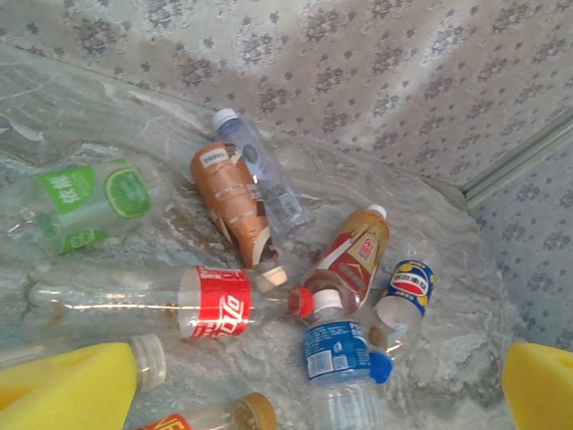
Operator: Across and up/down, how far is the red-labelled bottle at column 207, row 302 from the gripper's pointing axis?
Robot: Move 8.9cm left and 11.9cm down.
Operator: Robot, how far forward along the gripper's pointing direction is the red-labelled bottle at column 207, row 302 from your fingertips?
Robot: It's 18.0cm.
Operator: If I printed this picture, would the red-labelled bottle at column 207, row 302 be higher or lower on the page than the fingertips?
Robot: In the picture, the red-labelled bottle at column 207, row 302 appears higher than the fingertips.
